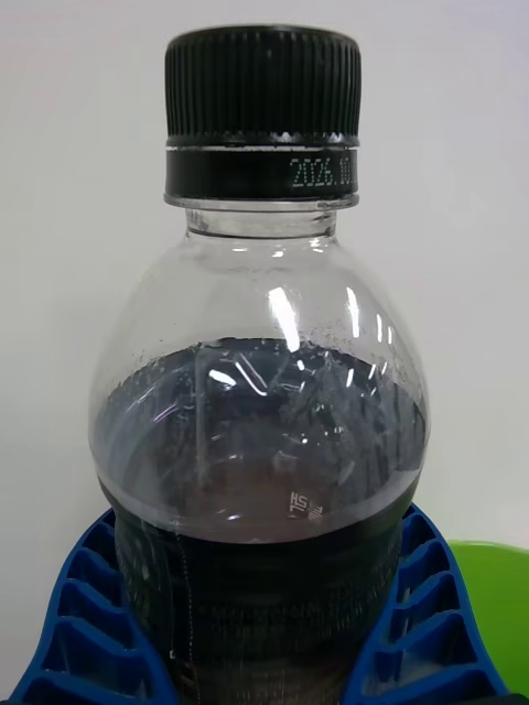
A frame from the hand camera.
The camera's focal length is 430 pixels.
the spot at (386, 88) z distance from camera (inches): 11.0
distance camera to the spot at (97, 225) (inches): 8.3
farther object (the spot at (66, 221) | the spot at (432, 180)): spot at (432, 180)
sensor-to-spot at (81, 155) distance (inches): 8.1
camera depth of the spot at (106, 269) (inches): 8.4
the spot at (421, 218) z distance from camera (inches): 11.7
